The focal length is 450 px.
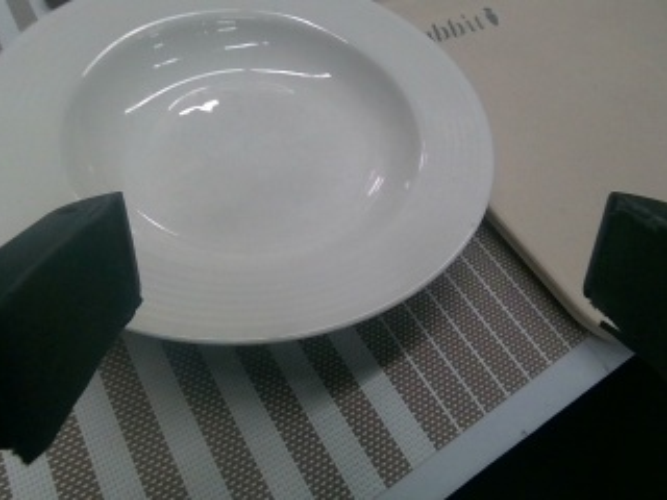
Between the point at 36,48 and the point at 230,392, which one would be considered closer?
the point at 230,392

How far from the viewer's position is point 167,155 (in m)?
0.205

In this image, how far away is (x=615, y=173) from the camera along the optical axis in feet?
0.799

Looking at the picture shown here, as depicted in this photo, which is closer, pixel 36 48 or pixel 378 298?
pixel 378 298

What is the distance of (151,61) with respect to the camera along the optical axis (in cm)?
22.1

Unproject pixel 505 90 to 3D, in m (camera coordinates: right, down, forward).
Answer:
(0.103, -0.095, 0.269)

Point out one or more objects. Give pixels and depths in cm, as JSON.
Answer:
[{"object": "tray", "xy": [622, 115], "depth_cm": 27.0}]

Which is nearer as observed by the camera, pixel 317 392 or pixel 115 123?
pixel 317 392

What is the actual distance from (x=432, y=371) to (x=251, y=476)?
0.075 metres

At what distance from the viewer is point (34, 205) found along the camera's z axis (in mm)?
159

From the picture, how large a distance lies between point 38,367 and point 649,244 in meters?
0.094

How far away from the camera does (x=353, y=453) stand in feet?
0.505

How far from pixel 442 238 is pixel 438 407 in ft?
0.205

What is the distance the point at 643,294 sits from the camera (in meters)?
0.075

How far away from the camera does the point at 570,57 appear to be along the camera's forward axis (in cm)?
29.5

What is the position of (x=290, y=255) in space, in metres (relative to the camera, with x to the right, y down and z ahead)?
(-0.017, 0.002, 0.184)

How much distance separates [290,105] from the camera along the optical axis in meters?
0.231
